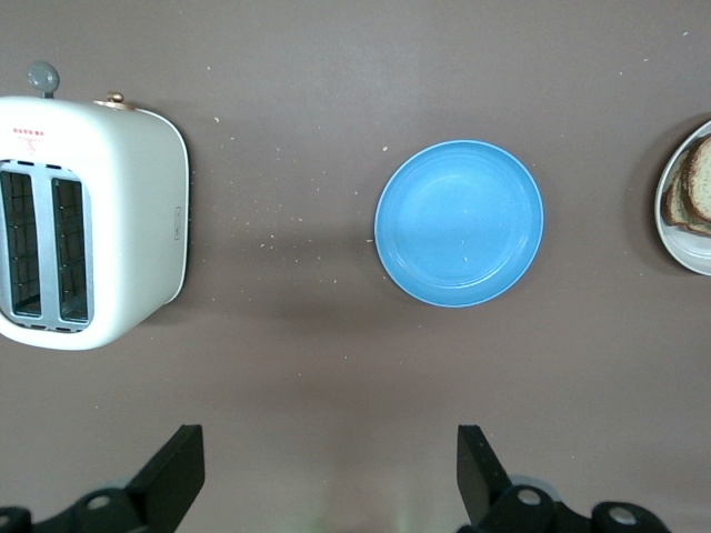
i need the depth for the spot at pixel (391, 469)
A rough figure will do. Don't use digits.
sixty-three centimetres
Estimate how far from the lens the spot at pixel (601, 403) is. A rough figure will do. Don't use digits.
sixty centimetres
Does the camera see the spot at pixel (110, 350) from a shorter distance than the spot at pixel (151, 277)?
no
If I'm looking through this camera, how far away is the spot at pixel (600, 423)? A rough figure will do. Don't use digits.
sixty-one centimetres
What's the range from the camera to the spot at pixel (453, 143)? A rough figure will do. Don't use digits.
forty-eight centimetres
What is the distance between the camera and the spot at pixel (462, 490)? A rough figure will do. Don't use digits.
fourteen centimetres
